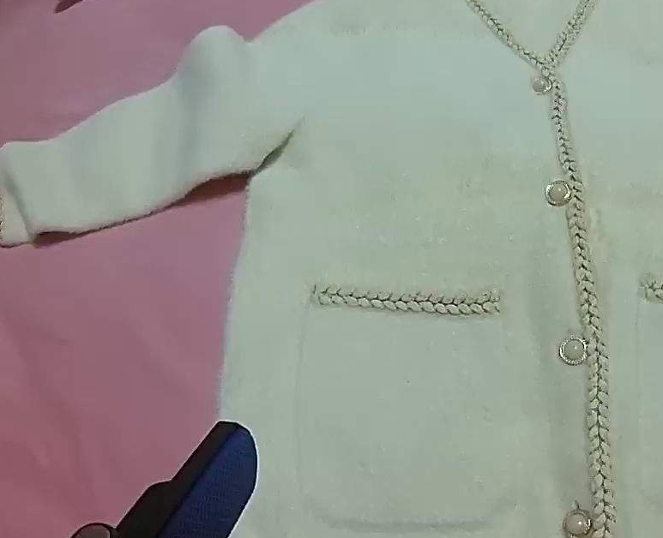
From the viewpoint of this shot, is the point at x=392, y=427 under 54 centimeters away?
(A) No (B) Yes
(B) Yes
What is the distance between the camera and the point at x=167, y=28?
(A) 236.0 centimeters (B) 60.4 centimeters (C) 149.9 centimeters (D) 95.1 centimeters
(B) 60.4 centimeters
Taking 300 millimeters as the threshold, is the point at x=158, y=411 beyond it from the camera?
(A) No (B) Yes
(B) Yes
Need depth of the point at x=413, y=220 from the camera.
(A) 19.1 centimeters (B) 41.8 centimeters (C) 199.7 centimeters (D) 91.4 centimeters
(B) 41.8 centimeters
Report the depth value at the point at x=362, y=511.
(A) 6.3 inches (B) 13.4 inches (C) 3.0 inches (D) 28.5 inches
(B) 13.4 inches
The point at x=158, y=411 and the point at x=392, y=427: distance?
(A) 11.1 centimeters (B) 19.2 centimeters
(B) 19.2 centimeters
